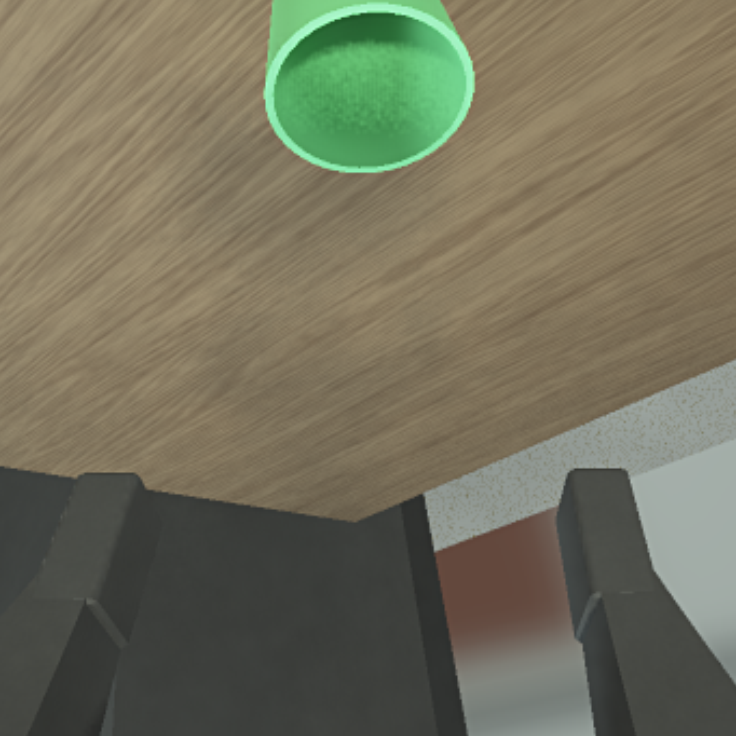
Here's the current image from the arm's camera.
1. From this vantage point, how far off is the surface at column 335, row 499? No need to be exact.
Close to 97 cm.
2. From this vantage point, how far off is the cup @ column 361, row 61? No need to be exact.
Close to 29 cm.
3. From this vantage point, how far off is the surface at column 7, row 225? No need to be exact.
Close to 42 cm.
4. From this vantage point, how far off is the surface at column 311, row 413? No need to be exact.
Close to 71 cm.
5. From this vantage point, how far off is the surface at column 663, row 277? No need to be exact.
Close to 57 cm.
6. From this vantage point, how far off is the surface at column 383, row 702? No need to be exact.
Close to 114 cm.
